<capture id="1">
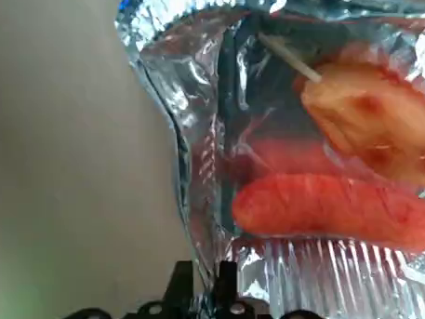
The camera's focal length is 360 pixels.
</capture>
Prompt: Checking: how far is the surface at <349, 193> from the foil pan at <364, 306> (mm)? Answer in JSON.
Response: {"result_mm": 63}

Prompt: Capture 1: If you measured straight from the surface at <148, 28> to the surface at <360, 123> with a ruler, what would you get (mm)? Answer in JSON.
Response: {"result_mm": 81}

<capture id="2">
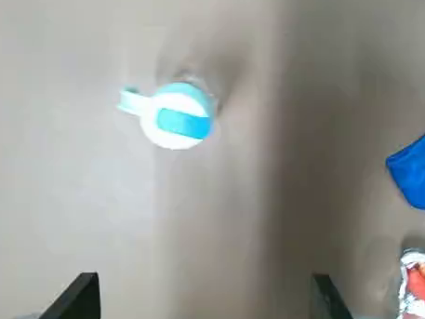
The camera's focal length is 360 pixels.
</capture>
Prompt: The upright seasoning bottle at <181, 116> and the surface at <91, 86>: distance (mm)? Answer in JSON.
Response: {"result_mm": 248}

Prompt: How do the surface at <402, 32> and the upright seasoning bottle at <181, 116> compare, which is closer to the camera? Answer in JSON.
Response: {"result": "upright seasoning bottle at <181, 116>"}

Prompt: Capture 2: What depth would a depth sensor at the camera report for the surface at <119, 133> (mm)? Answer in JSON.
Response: {"result_mm": 540}

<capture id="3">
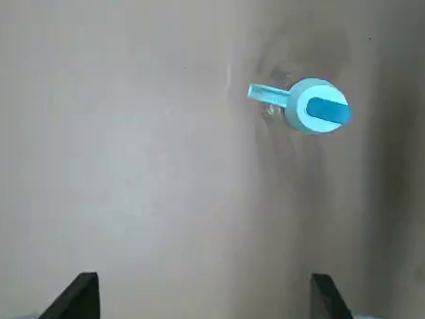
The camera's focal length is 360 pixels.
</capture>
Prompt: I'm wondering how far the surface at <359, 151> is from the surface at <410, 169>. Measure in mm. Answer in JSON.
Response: {"result_mm": 101}

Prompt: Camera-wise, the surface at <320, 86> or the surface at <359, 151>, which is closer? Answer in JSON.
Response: {"result": "surface at <320, 86>"}

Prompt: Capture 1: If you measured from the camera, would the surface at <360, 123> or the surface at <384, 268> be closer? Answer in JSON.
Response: {"result": "surface at <360, 123>"}

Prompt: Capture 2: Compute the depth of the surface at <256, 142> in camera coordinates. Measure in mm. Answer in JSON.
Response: {"result_mm": 539}

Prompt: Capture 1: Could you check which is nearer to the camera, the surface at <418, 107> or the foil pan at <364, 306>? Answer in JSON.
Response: {"result": "surface at <418, 107>"}

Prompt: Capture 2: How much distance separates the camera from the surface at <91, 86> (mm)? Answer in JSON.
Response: {"result_mm": 524}

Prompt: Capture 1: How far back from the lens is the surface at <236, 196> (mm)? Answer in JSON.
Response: {"result_mm": 153}

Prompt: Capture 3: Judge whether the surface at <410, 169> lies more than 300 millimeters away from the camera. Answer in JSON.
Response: {"result": true}

